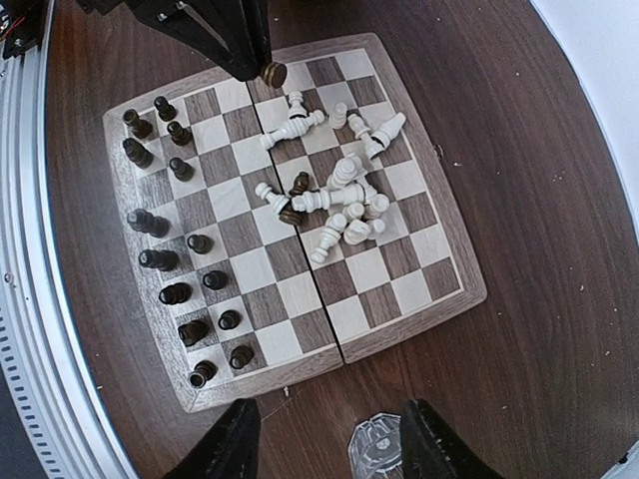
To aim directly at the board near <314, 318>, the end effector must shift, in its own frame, down.
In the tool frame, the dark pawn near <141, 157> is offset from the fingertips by 152 mm left, 49 mm up and 187 mm forward.
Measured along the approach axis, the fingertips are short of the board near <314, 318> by 153 mm.
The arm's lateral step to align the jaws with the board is 11 mm left.
